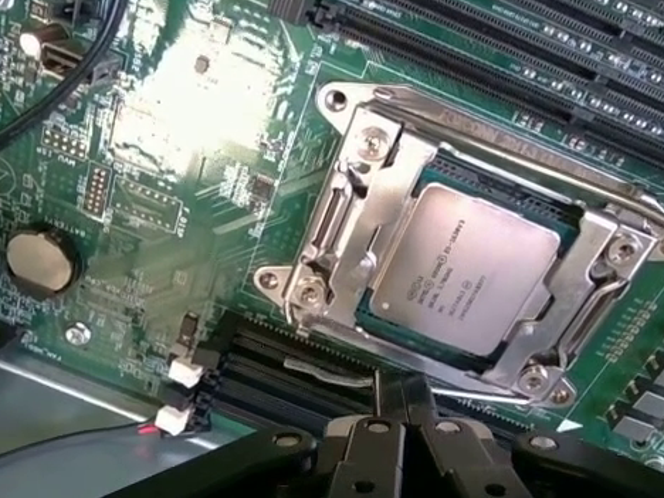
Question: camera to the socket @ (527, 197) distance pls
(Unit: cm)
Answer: Maybe 13.8 centimeters.

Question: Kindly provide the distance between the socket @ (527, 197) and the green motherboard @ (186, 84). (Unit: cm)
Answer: About 9.1 centimeters.

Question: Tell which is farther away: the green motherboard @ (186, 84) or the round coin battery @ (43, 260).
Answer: The round coin battery is more distant.

